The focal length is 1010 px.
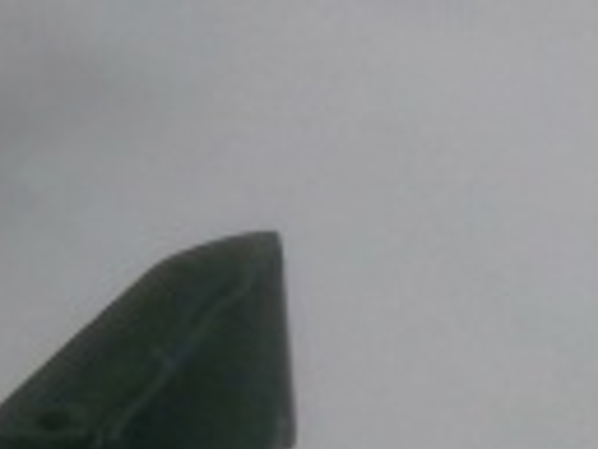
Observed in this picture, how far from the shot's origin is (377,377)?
299 millimetres

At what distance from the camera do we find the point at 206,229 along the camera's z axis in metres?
0.373

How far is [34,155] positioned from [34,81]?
63 mm

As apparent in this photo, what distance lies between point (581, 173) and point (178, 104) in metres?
0.178

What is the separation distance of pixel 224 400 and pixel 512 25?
15.27 inches

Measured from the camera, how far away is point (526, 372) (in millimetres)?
286

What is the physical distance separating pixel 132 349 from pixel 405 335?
0.235 m

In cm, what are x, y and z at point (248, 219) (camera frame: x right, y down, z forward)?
(-1.6, -0.2, 37.3)

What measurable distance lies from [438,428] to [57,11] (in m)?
0.339

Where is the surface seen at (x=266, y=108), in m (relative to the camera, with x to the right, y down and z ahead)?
(-0.011, -0.047, 0.429)

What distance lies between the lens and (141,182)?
40.5 cm

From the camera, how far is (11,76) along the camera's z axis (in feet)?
1.615

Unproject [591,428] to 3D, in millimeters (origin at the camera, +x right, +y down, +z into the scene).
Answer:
(79, 56, 265)

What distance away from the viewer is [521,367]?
288mm

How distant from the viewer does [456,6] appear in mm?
467

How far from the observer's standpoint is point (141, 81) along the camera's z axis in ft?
1.531

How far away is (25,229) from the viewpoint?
0.397m
